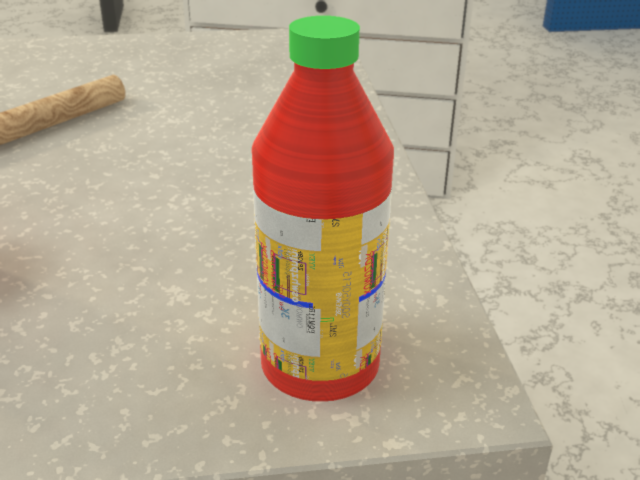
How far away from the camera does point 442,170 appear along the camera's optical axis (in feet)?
6.26

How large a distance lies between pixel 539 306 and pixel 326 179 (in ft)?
4.46

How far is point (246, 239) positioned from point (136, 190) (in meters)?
0.11

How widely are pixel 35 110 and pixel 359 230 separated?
408mm

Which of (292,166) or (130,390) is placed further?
(130,390)

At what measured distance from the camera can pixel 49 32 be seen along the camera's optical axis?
299.3 centimetres

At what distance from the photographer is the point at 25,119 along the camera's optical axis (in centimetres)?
64.4

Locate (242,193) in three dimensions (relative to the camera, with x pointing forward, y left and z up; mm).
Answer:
(584, 58, 35)

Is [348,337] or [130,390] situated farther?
[130,390]

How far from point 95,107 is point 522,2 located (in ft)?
9.95

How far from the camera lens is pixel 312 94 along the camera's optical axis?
330mm

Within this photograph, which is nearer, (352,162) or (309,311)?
(352,162)

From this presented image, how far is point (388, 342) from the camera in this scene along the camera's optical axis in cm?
44.4

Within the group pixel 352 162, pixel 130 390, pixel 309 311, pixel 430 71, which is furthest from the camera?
pixel 430 71

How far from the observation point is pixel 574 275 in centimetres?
169.6

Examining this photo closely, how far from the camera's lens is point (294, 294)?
369mm

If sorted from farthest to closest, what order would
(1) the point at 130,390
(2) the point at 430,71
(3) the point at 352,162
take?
(2) the point at 430,71, (1) the point at 130,390, (3) the point at 352,162

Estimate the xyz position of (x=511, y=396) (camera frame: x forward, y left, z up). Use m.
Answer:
(0.409, -0.101, -0.082)

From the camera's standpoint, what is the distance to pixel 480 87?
2576mm

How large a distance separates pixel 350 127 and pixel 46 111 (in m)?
0.41

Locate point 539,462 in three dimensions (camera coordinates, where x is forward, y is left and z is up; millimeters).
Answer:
(390, -110, -111)

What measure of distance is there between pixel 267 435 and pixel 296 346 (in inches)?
1.82

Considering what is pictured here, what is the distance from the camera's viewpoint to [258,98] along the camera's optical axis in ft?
2.40
